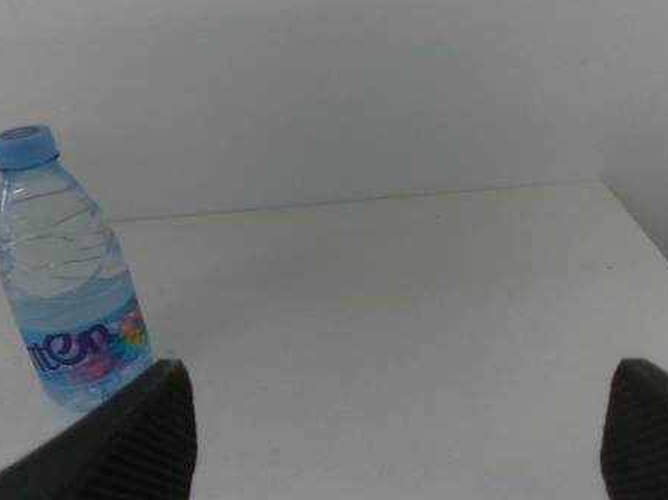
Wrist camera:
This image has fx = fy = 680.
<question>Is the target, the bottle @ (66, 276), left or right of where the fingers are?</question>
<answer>left</answer>
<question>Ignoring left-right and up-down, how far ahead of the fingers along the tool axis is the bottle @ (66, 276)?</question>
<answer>0.232 m</answer>
